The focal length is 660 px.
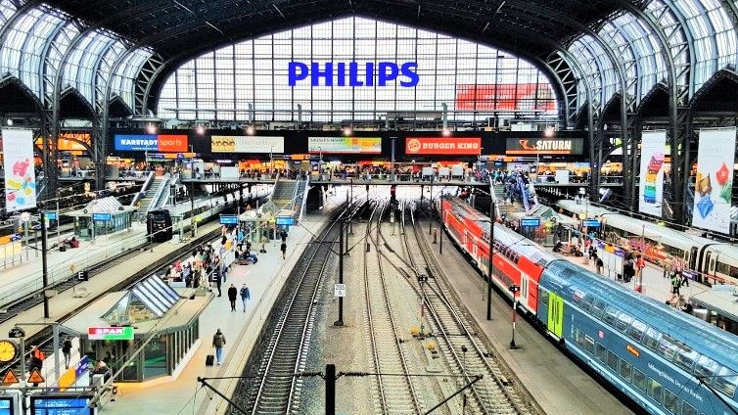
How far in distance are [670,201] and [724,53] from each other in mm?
12510

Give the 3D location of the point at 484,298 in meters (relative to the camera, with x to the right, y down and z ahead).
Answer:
(6.35, 4.97, 36.31)

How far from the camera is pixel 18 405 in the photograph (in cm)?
1410

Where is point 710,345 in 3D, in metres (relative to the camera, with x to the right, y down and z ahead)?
(8.15, 3.29, 15.89)

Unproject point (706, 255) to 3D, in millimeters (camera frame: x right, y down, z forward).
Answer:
(16785, 2425, 33186)

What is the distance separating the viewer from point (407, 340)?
1090 inches

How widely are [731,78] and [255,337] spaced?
143 feet

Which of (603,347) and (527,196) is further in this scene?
(527,196)

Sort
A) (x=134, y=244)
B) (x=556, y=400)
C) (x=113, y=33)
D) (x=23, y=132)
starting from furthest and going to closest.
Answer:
(x=113, y=33) → (x=134, y=244) → (x=23, y=132) → (x=556, y=400)

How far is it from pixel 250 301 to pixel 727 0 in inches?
1282

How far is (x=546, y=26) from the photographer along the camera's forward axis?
71810 mm

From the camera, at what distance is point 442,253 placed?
52.4 metres

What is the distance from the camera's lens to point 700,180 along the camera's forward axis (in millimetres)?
32977

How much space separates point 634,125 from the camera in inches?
2605

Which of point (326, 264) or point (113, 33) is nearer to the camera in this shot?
point (326, 264)

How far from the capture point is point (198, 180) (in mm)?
74202

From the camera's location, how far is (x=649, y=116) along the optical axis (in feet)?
234

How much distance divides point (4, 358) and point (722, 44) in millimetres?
55236

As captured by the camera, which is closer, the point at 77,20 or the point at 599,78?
the point at 77,20

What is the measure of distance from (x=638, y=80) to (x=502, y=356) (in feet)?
168

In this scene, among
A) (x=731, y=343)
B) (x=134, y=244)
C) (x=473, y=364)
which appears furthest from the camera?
(x=134, y=244)

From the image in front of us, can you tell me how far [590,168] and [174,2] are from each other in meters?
47.4

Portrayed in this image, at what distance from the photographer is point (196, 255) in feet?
144
